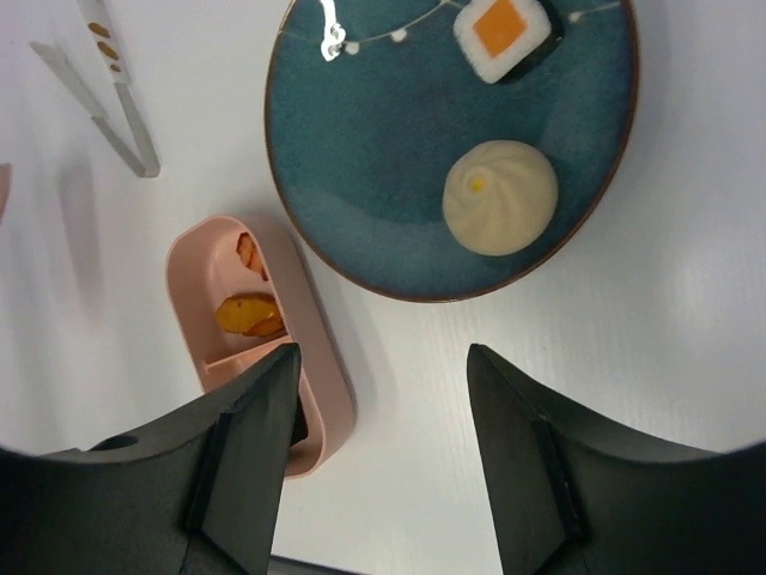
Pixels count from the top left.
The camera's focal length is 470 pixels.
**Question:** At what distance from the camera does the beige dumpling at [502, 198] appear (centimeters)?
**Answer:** 22.0

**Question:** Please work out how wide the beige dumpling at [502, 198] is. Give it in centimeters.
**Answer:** 5.6

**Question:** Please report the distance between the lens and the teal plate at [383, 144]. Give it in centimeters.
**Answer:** 28.9

